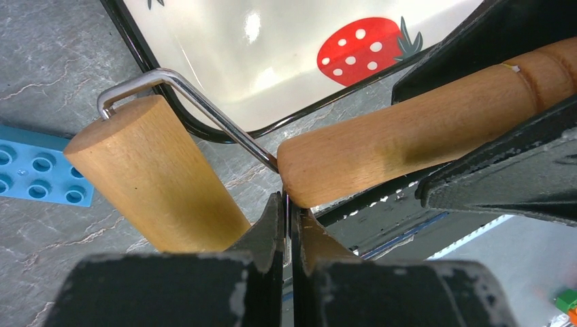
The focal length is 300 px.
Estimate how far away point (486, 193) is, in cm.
8.9
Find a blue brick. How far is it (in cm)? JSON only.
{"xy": [40, 177], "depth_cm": 15.4}
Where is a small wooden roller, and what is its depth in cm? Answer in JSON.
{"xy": [153, 183], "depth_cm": 10.3}
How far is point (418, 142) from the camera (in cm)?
10.0
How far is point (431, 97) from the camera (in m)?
0.103
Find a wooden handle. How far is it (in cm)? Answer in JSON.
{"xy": [422, 122], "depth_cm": 10.0}
